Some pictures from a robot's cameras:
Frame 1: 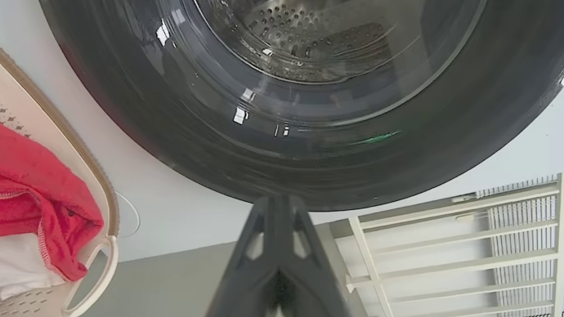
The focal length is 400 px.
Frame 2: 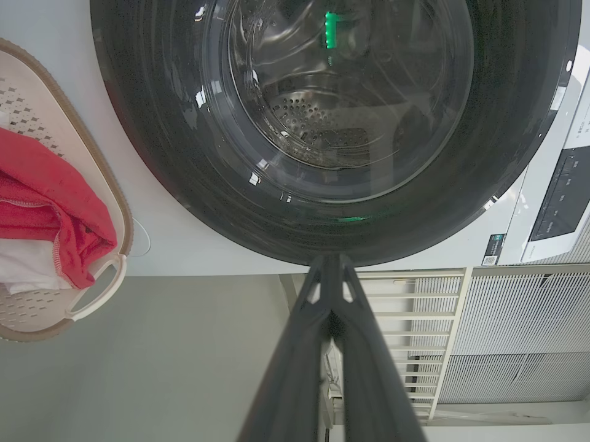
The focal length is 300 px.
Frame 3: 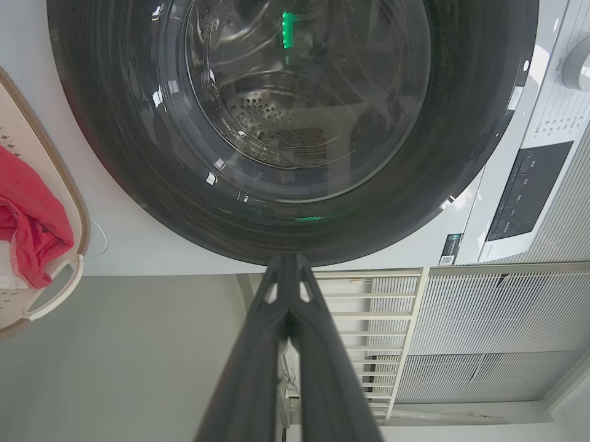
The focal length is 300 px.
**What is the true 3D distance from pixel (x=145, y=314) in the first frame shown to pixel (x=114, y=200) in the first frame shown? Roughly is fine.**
Estimated: 35cm.

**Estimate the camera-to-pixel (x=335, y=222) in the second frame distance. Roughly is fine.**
About 45cm.

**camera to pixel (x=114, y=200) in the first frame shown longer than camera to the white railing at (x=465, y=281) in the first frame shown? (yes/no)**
No.

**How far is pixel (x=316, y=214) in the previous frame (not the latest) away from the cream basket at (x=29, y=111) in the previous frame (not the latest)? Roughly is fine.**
Somewhere around 38cm.

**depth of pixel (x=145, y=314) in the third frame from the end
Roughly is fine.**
Roughly 76cm.

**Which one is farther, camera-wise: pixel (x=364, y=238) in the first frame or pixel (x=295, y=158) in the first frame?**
It's pixel (x=364, y=238) in the first frame.

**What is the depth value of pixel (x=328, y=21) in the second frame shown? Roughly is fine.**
It's 34cm away.

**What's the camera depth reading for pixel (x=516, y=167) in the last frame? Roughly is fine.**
Looks like 38cm.

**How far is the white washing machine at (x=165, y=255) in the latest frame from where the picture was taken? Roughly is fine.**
It's 47cm away.

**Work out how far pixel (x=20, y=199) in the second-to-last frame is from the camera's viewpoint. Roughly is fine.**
34cm or so.

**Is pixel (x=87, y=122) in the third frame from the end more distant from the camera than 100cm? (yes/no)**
No.

